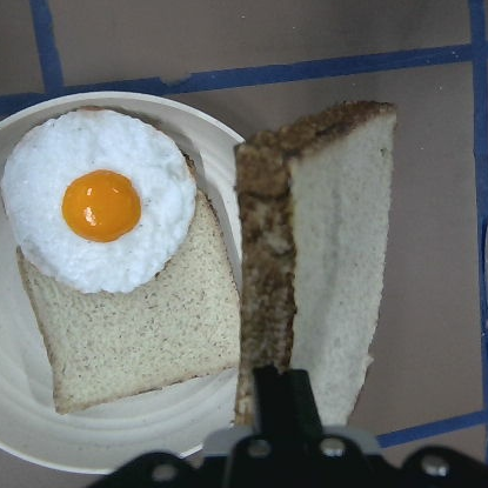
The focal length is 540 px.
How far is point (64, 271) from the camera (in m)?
0.27
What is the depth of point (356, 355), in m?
0.20
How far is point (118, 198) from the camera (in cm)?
26.3
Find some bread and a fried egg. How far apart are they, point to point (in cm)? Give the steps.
Bread: at (114, 346), depth ≈ 28.7 cm
Fried egg: at (99, 188), depth ≈ 26.1 cm
Offset across the image ≈ 8.3 cm
Depth offset = 28.7 - 26.1 = 2.6 cm
Straight-line distance = √(offset across the image² + depth offset²) = √(8.3² + 2.6²) = 8.7 cm
